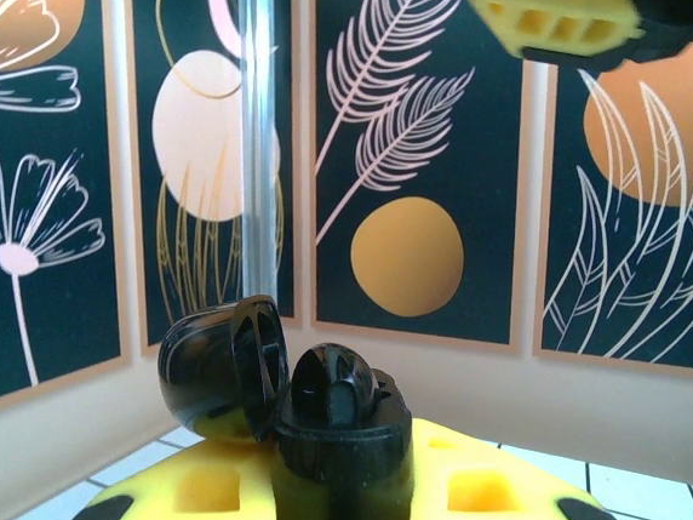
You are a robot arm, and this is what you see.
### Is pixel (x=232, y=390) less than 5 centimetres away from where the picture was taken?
Nope.

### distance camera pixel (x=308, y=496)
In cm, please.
About 6.1 centimetres.

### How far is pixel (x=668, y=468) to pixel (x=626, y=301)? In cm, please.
About 21.7 centimetres.

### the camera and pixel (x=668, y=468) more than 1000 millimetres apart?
Nope.

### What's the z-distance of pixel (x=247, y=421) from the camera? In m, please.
About 0.066 metres.

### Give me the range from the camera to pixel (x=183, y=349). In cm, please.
About 6.9 centimetres.

